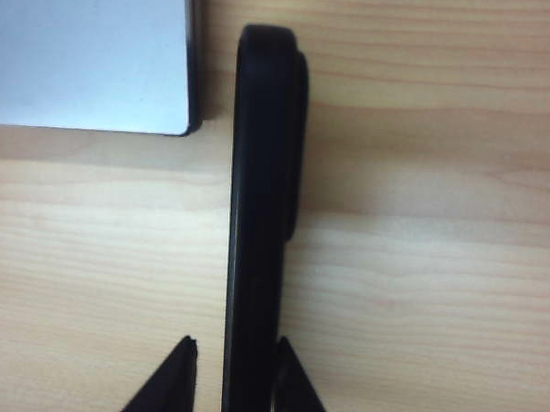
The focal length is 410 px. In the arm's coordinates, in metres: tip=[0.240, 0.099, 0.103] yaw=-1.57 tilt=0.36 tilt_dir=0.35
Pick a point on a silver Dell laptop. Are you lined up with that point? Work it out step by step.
Silver Dell laptop: pixel (85, 53)
Spot straight below the gripper: (237, 353)
Offset right in the picture ≈ -0.061 m
Offset up in the picture ≈ 0.072 m
Picture right, in the arm's axes = (cos(yaw), sin(yaw)) = (cos(-1.57), sin(-1.57)) = (0.001, -1.000)
Picture up, in the arm's axes = (-sin(yaw), cos(yaw)) = (1.000, 0.001)
Move = offset right · picture right + offset up · picture up = -0.061 · (0.001, -1.000) + 0.072 · (1.000, 0.001) = (0.072, 0.061) m
New position = tip + move = (0.240, 0.099) + (0.072, 0.061) = (0.312, 0.160) m
Length of the move = √(0.072² + 0.061²) = 0.094 m
Lined up (within 0.02 m)? 0.094 ≥ 0.02, so no
